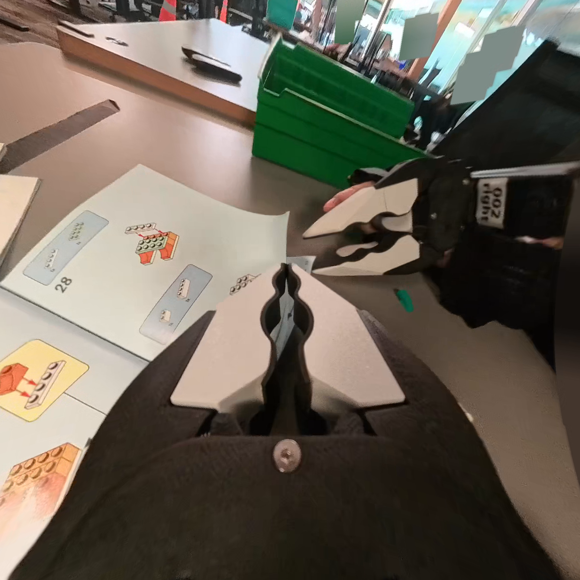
What's the camera depth reading for the table at (x=188, y=150)?
[1] 141.9 cm
[2] 32.7 cm
[3] 68.2 cm
Answer: [2]
Estimate depth: the instruction booklet at (x=150, y=244).
[1] 10.7 cm
[2] 19.0 cm
Answer: [2]
Calculate the distance from the instruction booklet at (x=150, y=244) to the table at (x=188, y=150).
[1] 41.9 cm
[2] 20.7 cm
[3] 10.2 cm
Answer: [2]
The spot at (x=47, y=86) further away than the spot at (x=70, y=543)?
[1] Yes
[2] No
Answer: [1]
From the spot at (x=484, y=506), how far is the spot at (x=190, y=94)?
[1] 148.1 cm
[2] 37.7 cm
[3] 93.8 cm
[4] 59.5 cm
Answer: [4]
I need the actual distance from the spot at (x=79, y=133) to the spot at (x=47, y=86), not the on-screen one.
[1] 34.9 cm
[2] 20.3 cm
[3] 11.8 cm
Answer: [3]
Is the gap between the camera and the spot at (x=484, y=506) smaller than 8 cm?
[1] No
[2] Yes
Answer: [2]
Is it the spot at (x=190, y=94) or the spot at (x=506, y=556) that's farther from the camera?
[1] the spot at (x=190, y=94)
[2] the spot at (x=506, y=556)
Answer: [1]
